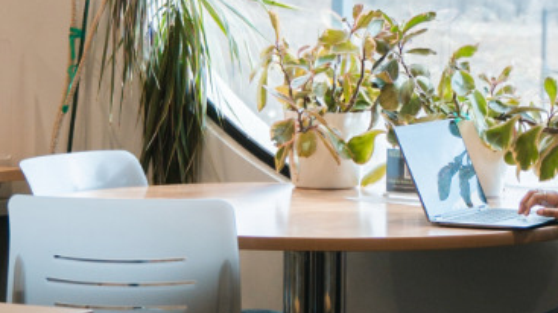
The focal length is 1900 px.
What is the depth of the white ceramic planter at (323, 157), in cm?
487.5
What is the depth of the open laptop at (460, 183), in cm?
442.2
